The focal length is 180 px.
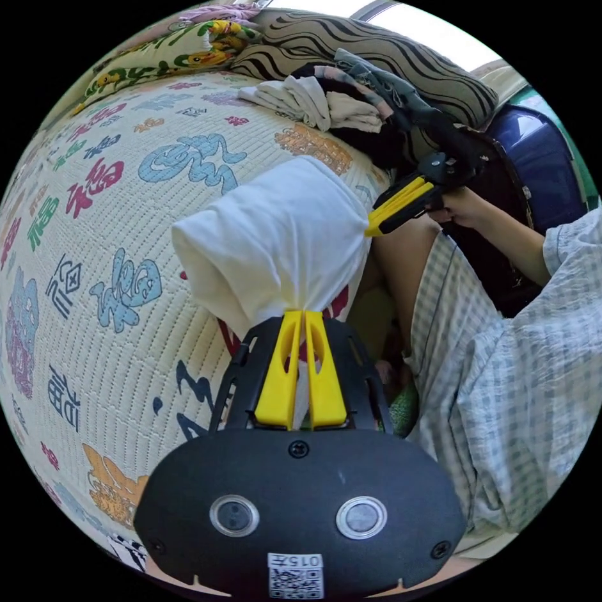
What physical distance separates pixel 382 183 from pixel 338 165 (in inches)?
6.10

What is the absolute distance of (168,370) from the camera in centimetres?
13.5

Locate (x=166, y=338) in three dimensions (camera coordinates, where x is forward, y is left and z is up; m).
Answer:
(0.141, 0.129, -0.034)

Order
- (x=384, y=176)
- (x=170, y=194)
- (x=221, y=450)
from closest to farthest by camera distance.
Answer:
(x=221, y=450) → (x=170, y=194) → (x=384, y=176)

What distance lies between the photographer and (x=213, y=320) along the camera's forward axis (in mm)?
165

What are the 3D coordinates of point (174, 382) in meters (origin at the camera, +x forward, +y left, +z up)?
(0.135, 0.120, -0.076)

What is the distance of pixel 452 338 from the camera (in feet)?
0.69

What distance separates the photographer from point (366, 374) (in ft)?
0.24

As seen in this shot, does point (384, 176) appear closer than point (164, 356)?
No

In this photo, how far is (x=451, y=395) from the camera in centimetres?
17.9

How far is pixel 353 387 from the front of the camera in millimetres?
69

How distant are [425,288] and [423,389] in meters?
0.17

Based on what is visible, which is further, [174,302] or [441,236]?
[441,236]

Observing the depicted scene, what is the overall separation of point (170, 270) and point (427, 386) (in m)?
0.38

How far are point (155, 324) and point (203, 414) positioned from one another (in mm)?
99

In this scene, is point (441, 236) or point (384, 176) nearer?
point (441, 236)

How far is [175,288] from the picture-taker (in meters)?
0.15

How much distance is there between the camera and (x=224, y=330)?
6.59 inches

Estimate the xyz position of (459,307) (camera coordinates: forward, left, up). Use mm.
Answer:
(213, -247, -8)

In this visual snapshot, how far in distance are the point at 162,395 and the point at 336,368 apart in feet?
0.55

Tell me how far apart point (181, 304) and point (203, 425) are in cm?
12.2

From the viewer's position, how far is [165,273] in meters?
0.15

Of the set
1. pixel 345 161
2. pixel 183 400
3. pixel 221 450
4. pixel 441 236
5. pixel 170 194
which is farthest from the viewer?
pixel 345 161
